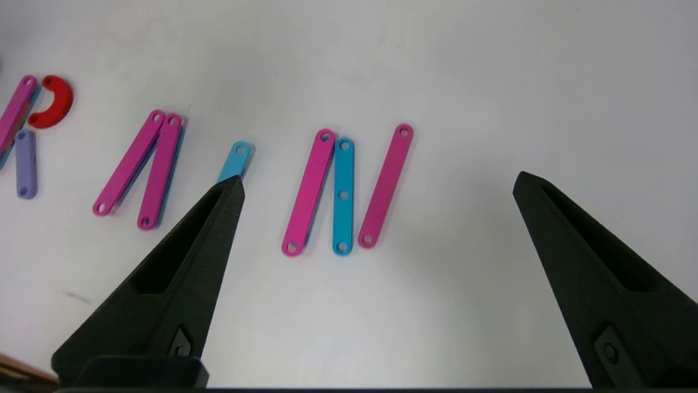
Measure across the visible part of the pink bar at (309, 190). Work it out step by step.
True size ≈ 12.9 cm
Opposite edges: (289, 256), (328, 129)
Size in the image = √((328 - 289)² + (256 - 129)²) = 133 px
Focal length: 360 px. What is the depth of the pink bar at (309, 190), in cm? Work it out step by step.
Depth = focal length · true size / size in the image = 360 · 12.9 / 133 = 34.9 cm
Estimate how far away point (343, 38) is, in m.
0.392
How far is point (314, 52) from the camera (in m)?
0.393
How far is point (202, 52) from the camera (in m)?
0.415
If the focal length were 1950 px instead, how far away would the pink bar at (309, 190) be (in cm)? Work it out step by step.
Depth = focal length · true size / size in the image = 1950 · 12.9 / 133 = 189.1 cm
